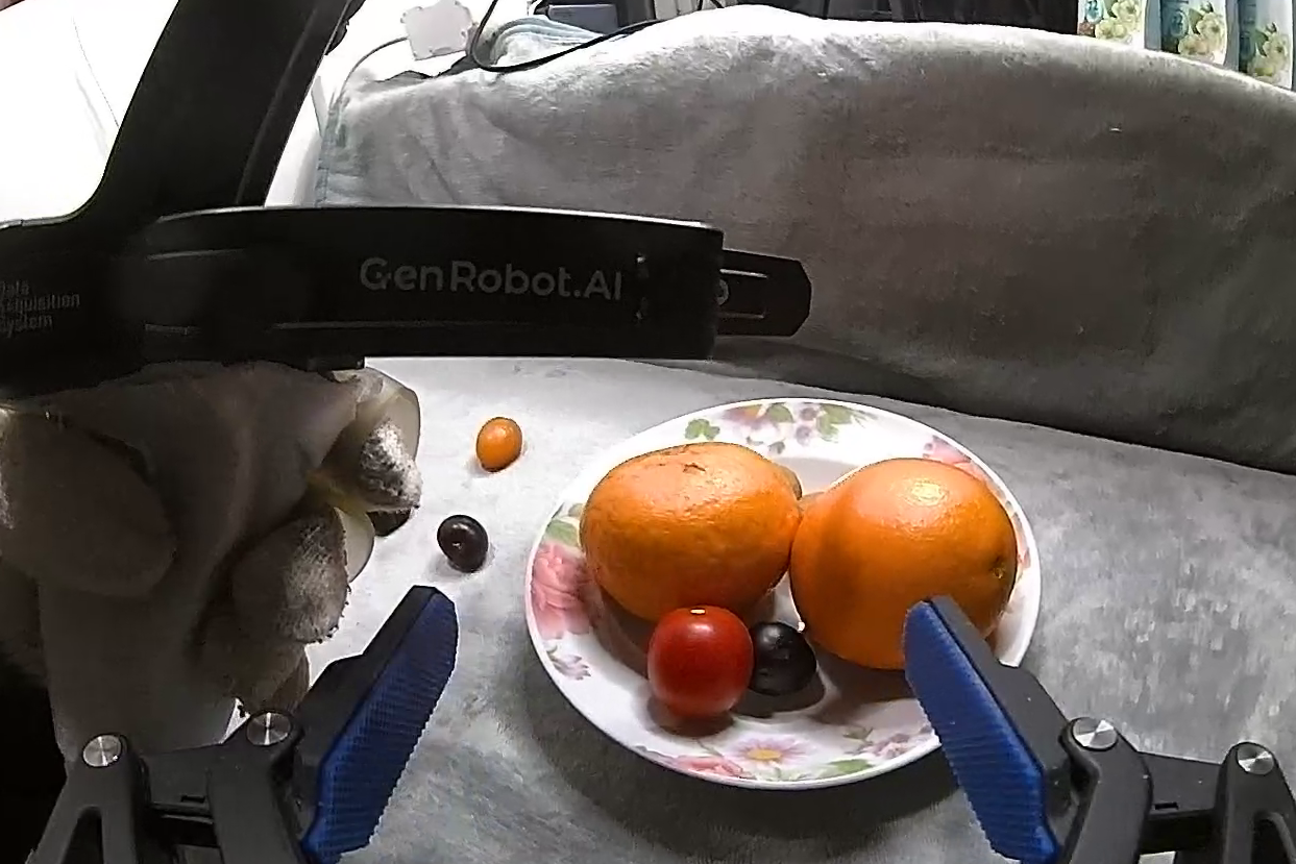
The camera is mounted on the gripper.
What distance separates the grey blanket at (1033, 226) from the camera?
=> Estimated at 10.0 inches.
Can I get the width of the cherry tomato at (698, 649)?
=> I'd estimate 1.2 inches.
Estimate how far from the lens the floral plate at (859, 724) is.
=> The camera is 6.6 inches from the floral plate at (859, 724).
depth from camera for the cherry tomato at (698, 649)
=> Roughly 6.7 inches from the viewpoint.
